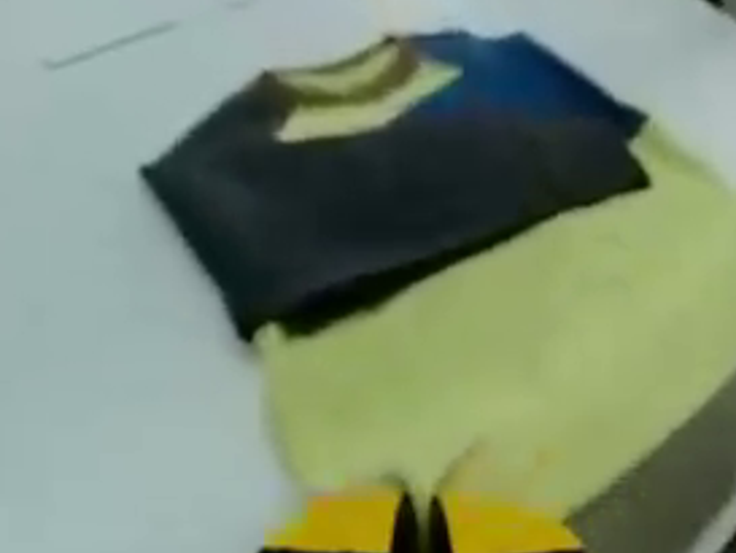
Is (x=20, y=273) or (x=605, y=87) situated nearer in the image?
(x=20, y=273)

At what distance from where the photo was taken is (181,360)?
0.277m

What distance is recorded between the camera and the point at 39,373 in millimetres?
266

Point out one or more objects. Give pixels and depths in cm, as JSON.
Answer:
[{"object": "garment", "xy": [529, 306], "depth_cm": 30.0}]

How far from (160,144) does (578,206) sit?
284mm

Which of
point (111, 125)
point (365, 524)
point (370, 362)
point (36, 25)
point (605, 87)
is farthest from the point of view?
point (36, 25)

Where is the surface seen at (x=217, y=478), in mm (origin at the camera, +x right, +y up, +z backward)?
(-69, -91, -241)

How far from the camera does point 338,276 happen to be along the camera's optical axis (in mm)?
291

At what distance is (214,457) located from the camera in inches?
9.74

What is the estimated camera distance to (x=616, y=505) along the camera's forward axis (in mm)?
234

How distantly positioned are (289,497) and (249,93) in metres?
0.290

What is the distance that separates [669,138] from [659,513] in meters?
0.289

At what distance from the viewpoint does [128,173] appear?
0.356 metres

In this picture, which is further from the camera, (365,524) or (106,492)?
(106,492)

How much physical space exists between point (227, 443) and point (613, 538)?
0.181 meters

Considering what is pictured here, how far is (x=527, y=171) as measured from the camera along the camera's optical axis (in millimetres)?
358

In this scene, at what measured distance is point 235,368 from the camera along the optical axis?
0.276 m

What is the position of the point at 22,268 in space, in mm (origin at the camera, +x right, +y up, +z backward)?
(-212, 3, -307)
